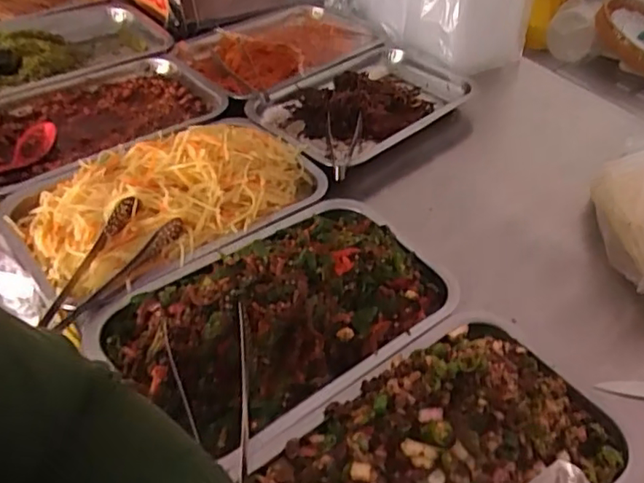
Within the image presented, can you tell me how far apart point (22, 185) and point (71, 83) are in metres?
0.20

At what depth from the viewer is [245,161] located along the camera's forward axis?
25.75 inches

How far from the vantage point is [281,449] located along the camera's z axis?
461 mm

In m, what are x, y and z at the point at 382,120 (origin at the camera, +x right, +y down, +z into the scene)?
(0.085, -0.166, 0.798)

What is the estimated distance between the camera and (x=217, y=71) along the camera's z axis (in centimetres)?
84.9

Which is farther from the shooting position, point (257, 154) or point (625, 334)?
point (257, 154)

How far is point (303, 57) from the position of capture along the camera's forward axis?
0.87m

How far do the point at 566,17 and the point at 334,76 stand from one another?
729 millimetres

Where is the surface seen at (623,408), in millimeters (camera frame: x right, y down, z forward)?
(275, 153, 491)

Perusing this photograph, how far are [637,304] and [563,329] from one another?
98mm

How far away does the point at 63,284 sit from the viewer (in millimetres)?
599

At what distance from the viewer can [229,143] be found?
2.155 feet

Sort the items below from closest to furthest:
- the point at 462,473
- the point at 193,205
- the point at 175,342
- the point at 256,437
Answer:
the point at 462,473
the point at 256,437
the point at 175,342
the point at 193,205

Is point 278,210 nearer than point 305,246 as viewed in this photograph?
No

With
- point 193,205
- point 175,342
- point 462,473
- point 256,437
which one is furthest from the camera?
point 193,205

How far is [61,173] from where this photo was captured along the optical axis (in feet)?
2.29

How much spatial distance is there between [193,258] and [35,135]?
0.940ft

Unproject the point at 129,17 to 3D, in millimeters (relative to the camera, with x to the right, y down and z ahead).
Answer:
(-275, -330, 931)

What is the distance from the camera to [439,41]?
0.84 m

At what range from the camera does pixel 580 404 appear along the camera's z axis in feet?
1.56

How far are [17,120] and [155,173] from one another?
252mm

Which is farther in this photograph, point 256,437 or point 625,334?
point 625,334

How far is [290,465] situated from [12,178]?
0.46 metres
